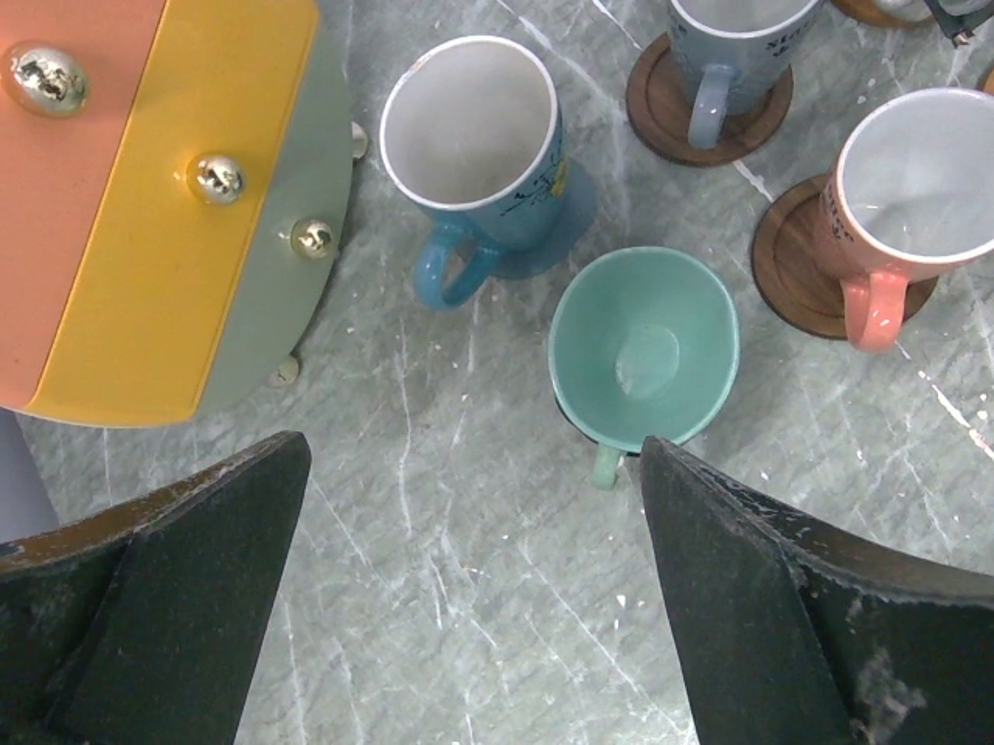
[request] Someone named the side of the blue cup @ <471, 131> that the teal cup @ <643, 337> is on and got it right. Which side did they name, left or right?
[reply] Right
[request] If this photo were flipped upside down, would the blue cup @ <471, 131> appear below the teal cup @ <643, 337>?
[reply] Yes
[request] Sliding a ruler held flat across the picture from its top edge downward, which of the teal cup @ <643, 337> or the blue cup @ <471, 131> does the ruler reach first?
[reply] The blue cup
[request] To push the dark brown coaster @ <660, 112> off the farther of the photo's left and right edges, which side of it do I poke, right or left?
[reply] Right
